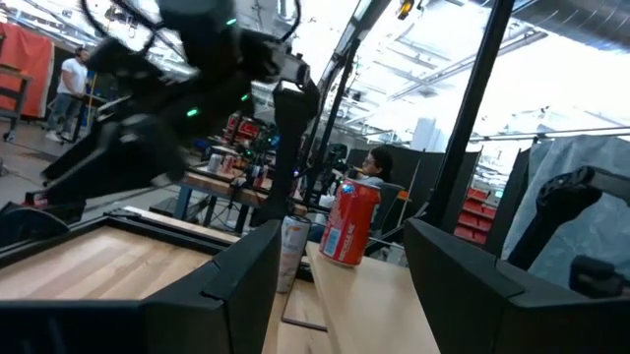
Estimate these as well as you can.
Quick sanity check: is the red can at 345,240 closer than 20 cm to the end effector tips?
No
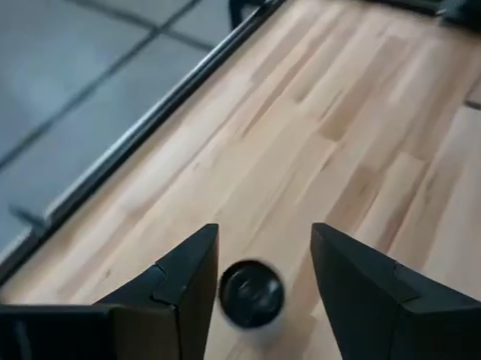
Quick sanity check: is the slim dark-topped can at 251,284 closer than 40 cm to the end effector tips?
Yes
